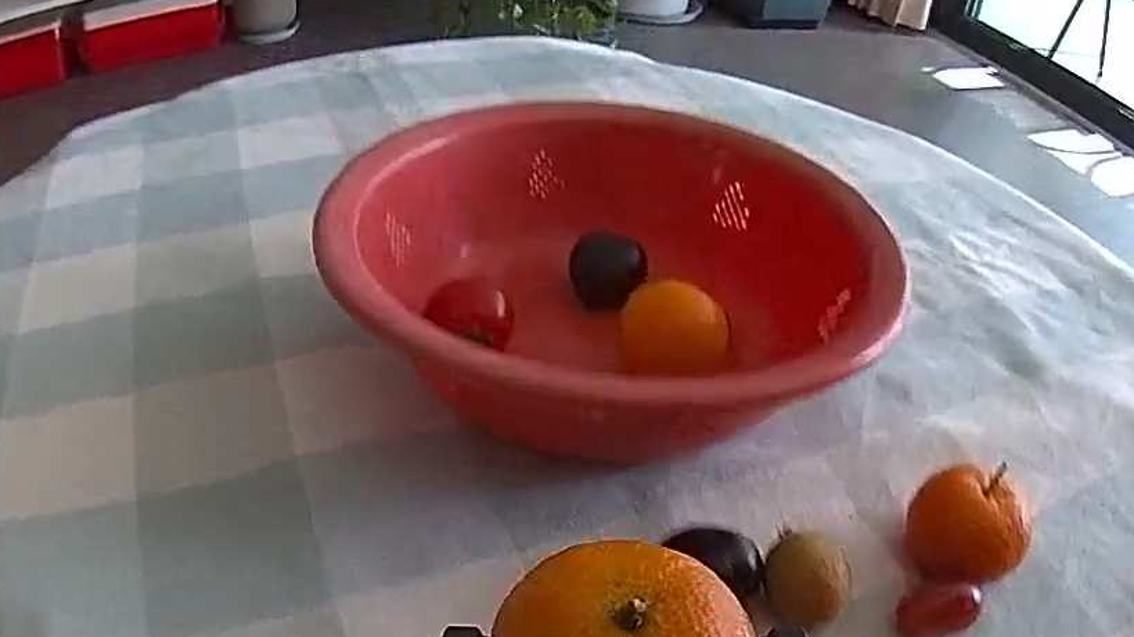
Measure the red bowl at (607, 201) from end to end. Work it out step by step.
True span ≈ 18.2 cm
Edge pixels: (314, 255), (905, 311)
Apparent span = sqrt((905 - 314)^2 + (311 - 255)^2) = 594 px
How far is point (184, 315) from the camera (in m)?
0.303
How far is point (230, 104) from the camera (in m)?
0.450
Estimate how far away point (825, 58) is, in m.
2.032
